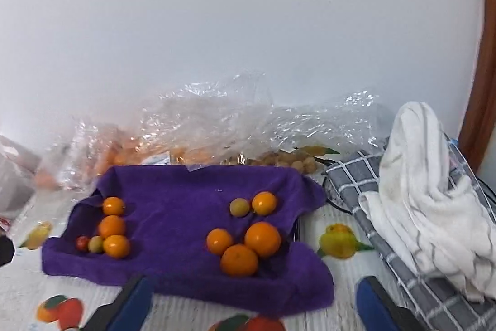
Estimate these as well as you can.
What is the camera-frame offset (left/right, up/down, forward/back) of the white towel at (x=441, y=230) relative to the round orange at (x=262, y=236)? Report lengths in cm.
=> Right: 20.3cm, up: 0.7cm, back: 5.0cm
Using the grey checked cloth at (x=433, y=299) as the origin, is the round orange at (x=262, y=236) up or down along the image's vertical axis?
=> Up
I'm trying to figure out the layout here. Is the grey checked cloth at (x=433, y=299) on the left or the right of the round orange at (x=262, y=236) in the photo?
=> Right
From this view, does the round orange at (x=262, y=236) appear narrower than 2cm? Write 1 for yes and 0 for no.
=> 0
